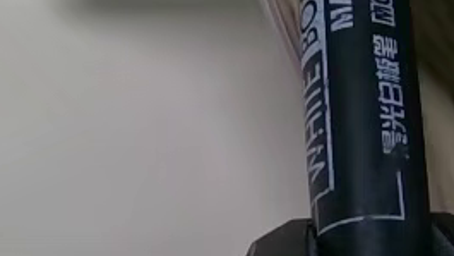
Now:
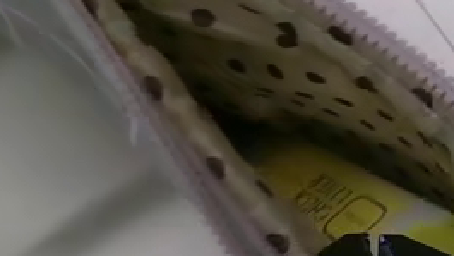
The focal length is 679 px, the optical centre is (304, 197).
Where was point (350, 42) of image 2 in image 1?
moved
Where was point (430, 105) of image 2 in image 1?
moved
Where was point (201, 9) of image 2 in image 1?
moved
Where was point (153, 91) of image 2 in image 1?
moved
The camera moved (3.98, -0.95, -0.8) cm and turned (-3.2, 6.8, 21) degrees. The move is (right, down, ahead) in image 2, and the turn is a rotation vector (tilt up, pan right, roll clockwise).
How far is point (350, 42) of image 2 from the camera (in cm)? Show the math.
Same point in image 1: it moved, so can't triangulate
Depth ≈ 12.7 cm
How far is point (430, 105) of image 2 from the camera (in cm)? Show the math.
Same point in image 1: it moved, so can't triangulate
Depth ≈ 12.7 cm
